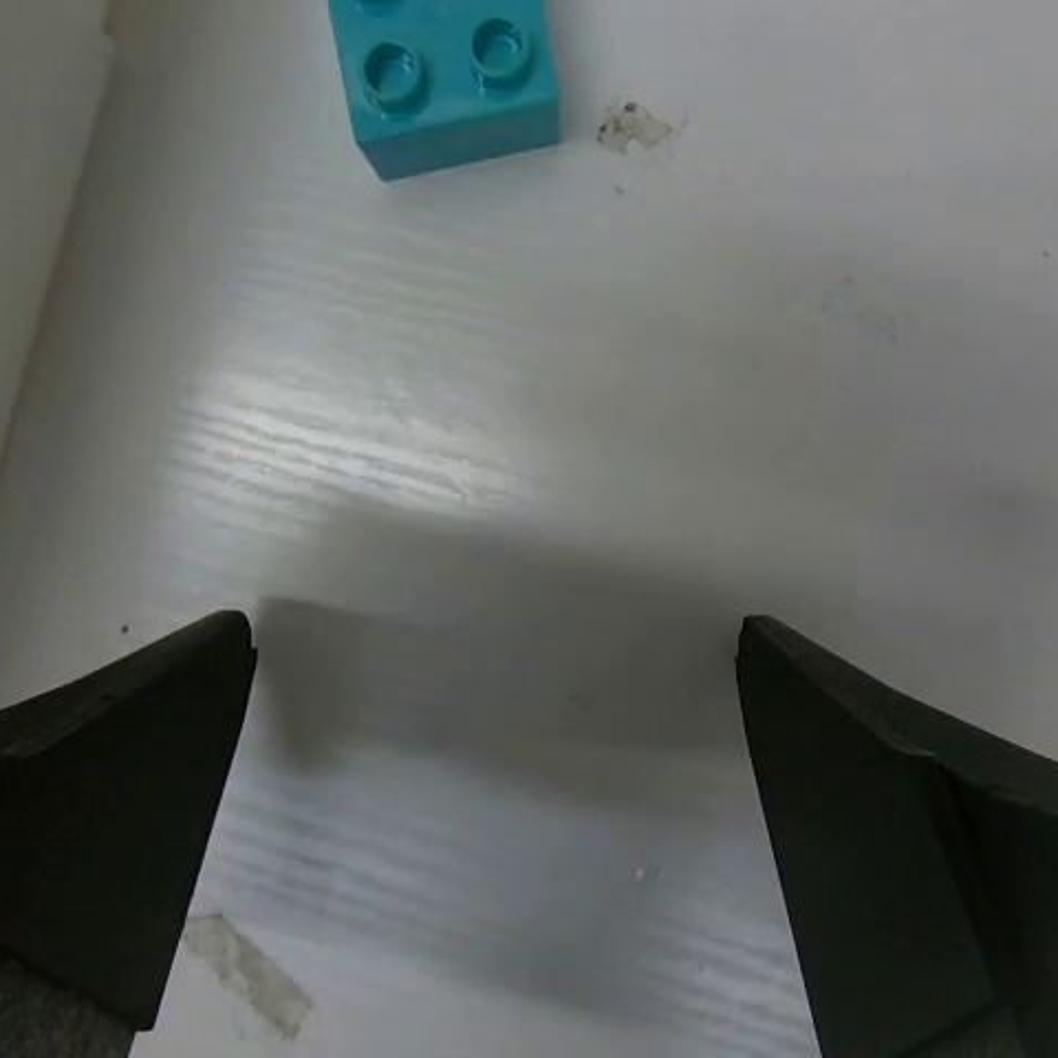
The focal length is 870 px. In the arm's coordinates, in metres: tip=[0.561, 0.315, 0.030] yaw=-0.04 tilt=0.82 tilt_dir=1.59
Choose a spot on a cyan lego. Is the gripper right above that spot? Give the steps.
Cyan lego: at (448, 78)
Going straight down, the gripper lands at: (492, 630)
Gap right in the picture ≈ -0.004 m
Gap up in the picture ≈ 0.085 m
Picture right, in the arm's axes = (cos(yaw), sin(yaw)) = (cos(-0.04), sin(-0.04)) = (0.999, -0.040)
Picture up, in the arm's axes = (-sin(yaw), cos(yaw)) = (0.040, 0.999)
Move = gap right × picture right + gap up × picture up = -0.004 × (0.999, -0.040) + 0.085 × (0.040, 0.999) = (-0.001, 0.085) m
Goal = tip + move = (0.561, 0.315) + (-0.001, 0.085) = (0.560, 0.400) m
Distance to move = √((-0.001)² + 0.085²) = 0.085 m
Lined up (within 0.02 m)? 0.085 ≥ 0.02, so no
